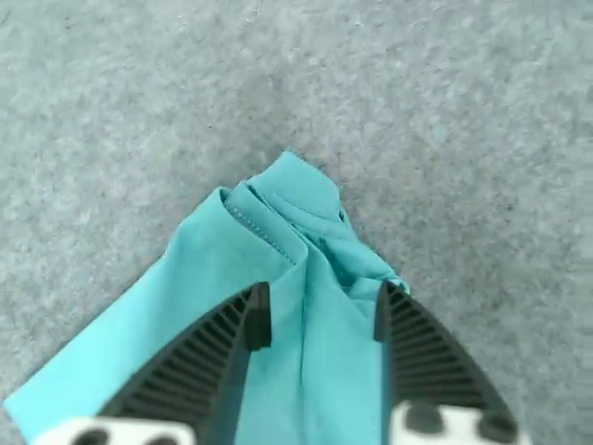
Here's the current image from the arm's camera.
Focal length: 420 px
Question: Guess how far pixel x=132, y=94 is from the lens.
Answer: About 25.6 cm.

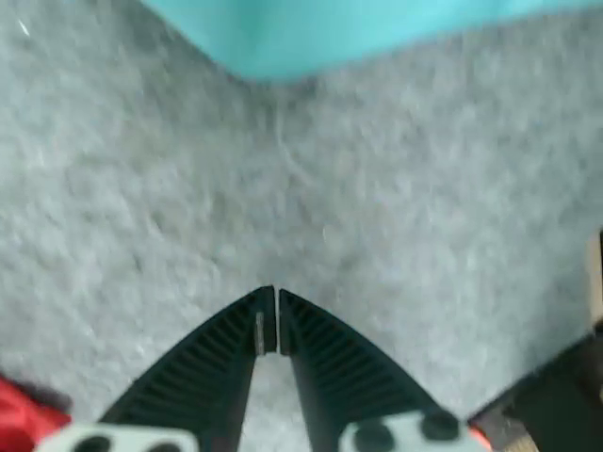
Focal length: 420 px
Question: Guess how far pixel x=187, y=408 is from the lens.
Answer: About 8.4 cm.

